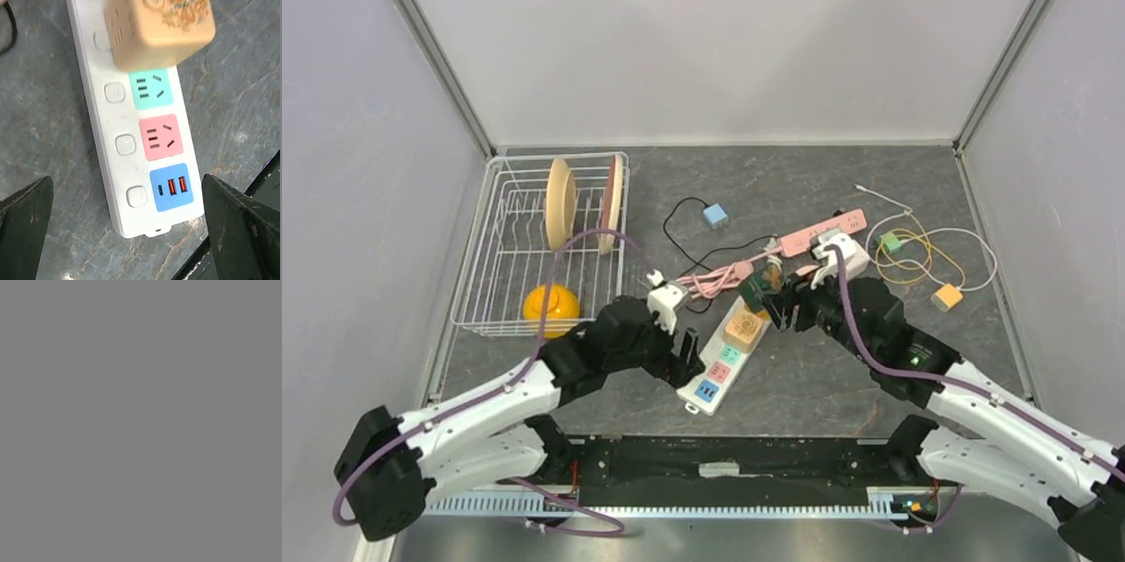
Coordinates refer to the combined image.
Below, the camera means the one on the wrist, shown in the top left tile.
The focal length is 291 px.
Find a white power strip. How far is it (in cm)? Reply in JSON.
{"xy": [125, 145], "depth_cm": 22.7}
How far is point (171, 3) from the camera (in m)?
0.180
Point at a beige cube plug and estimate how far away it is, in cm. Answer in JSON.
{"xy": [159, 15], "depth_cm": 17.7}
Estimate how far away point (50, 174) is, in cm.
23.9
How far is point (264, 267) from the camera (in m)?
0.080
